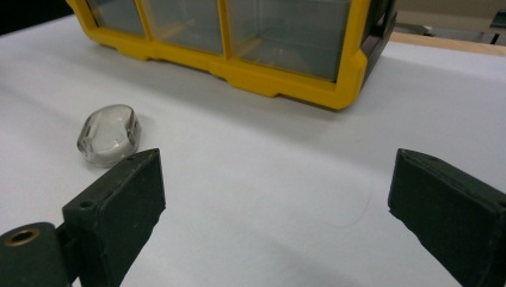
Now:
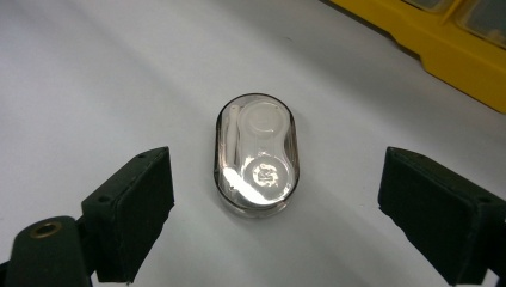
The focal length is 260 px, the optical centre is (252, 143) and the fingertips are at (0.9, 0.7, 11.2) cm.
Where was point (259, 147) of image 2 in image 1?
[111, 128]
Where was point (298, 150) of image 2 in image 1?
[145, 133]
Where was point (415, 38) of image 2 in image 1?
[219, 69]
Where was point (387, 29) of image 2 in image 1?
[206, 68]
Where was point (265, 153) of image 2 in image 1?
[113, 130]
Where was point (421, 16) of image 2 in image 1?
[217, 58]
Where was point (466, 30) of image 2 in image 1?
[240, 60]
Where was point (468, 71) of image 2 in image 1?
[247, 79]
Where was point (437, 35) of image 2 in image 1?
[227, 65]
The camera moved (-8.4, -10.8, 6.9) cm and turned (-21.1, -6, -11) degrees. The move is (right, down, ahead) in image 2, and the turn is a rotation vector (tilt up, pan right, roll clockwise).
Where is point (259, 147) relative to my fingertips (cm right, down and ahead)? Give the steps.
In image 1: (111, 128)
Lens distortion: small
Without the rotation = (111, 128) rotated by (21.1, 6, 11) degrees = (146, 2)
Shift in y = 2 - 147 = -145 px
Pixels from centre = 2 - 143 = -141 px
Depth = (focal length * move down - pixels from centre * move ahead) / shift = (260 * (-10.8) - (-141) * 6.9) / (-145) = (-2808 - (-972.9)) / (-145) = -1835.1 / (-145) = 12.7 cm
Right of the camera = (x - centre x) * depth / focal length = (259 - 252) * 12.7 / 260 = 0.3 cm
Down from the camera = (y - centre y) * depth / focal length = (147 - 143) * 12.7 / 260 = 0.2 cm
From the fingertips = (right, down, depth) - fingertips = (0.3, 0.2, 12.7) - (0.9, 0.7, 11.2) = (-0.6, -0.5, 1.5) cm
Would the fingertips close on that exact spot? no
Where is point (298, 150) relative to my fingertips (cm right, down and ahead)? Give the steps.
In image 1: (145, 133)
Lens distortion: small
Without the rotation = (145, 133) rotated by (21.1, 6, 11) degrees = (180, 14)
Shift in y = 14 - 150 = -136 px
Pixels from centre = 14 - 143 = -129 px
Depth = (focal length * move down - pixels from centre * move ahead) / shift = (260 * (-10.8) - (-129) * 6.9) / (-136) = (-2808 - (-890.1)) / (-136) = -1917.9 / (-136) = 14.1 cm
Right of the camera = (x - centre x) * depth / focal length = (298 - 252) * 14.1 / 260 = 2.5 cm
Down from the camera = (y - centre y) * depth / focal length = (150 - 143) * 14.1 / 260 = 0.4 cm
From the fingertips = (right, down, depth) - fingertips = (2.5, 0.4, 14.1) - (0.9, 0.7, 11.2) = (1.6, -0.3, 2.9) cm
Would the fingertips close on that exact spot? no
